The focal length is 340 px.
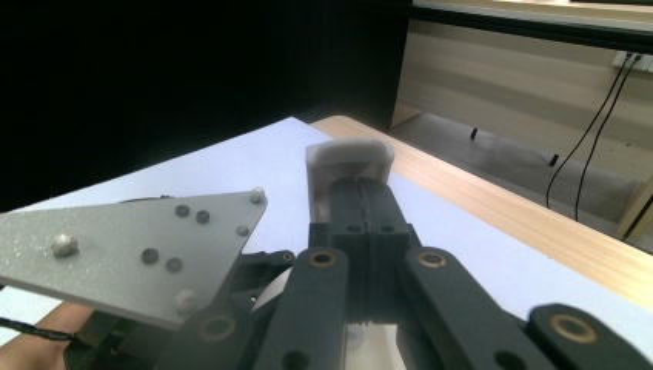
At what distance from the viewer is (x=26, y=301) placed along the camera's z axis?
268mm

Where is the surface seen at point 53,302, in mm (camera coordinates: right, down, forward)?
(-219, 95, 267)

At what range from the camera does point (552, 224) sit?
0.36 meters

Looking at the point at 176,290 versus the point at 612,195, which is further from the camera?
the point at 612,195

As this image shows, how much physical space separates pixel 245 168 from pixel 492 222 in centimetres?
29.6

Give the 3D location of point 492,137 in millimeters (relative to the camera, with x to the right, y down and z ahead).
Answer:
(964, -271, 1937)

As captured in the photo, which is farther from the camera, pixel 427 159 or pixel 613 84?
pixel 613 84

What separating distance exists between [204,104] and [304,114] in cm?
34.4

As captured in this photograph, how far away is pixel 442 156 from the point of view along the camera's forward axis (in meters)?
1.79

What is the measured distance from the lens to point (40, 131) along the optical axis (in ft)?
1.89

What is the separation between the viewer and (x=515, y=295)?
266mm

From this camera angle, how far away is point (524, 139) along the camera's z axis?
1324mm

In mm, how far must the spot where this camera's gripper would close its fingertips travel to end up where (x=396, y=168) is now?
359

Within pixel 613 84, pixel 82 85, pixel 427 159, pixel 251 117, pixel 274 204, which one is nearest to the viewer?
pixel 274 204

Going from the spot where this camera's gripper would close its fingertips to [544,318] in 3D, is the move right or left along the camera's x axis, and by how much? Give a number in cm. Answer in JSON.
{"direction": "right", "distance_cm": 2.7}

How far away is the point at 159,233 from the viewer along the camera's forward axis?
101 millimetres

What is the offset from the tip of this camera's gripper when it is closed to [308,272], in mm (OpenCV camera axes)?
(-12, 11, -47)

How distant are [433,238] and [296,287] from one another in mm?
281

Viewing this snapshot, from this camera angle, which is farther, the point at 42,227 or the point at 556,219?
the point at 556,219

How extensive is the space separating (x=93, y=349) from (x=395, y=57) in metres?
1.37

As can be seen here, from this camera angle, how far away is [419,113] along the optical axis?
7.249 feet

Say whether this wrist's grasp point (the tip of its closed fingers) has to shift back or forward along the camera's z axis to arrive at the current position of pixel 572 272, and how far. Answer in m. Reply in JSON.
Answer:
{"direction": "forward", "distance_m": 0.171}

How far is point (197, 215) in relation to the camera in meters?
0.11

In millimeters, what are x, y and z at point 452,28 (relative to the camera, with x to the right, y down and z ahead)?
(508, -629, 1342)

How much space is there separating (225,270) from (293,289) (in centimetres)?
4.4

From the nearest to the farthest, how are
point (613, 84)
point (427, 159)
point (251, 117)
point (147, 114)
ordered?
point (427, 159) → point (147, 114) → point (251, 117) → point (613, 84)

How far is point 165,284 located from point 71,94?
669mm
